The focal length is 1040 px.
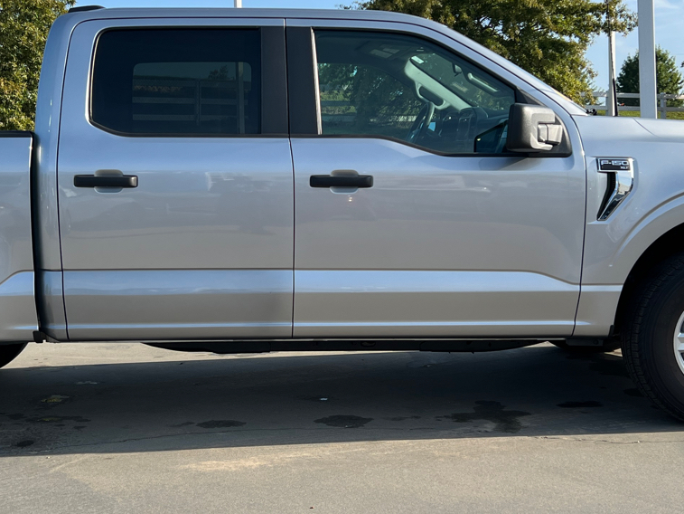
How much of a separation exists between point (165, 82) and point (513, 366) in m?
3.13

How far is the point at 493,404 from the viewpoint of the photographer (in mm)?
5700

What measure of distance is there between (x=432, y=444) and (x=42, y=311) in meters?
1.89

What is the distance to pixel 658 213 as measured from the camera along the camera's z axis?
497 centimetres

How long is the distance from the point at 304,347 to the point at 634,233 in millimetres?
1610

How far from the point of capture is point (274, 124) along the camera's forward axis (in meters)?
4.80

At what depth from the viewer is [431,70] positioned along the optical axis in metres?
4.96

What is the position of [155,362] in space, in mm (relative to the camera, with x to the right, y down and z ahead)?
(-1246, 703, 6911)

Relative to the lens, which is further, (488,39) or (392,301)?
(488,39)

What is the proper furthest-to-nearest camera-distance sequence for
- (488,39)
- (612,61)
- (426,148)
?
(488,39) > (612,61) > (426,148)

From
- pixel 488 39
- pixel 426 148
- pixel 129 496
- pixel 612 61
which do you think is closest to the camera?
pixel 129 496

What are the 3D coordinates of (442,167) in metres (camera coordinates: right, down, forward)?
(0.45, -0.41, 4.81)

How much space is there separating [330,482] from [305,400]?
1479mm

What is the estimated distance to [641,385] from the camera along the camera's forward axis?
5.13 metres

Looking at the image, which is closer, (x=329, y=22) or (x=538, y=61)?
(x=329, y=22)

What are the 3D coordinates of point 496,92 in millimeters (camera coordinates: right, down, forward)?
(720, -774, 4972)

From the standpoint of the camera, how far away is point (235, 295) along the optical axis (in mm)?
4725

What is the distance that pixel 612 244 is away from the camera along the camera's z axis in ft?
16.3

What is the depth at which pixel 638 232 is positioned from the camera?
4.97 m

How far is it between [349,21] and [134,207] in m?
1.35

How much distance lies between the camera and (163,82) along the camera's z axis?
4.79 metres

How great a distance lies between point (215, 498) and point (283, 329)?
0.95 meters
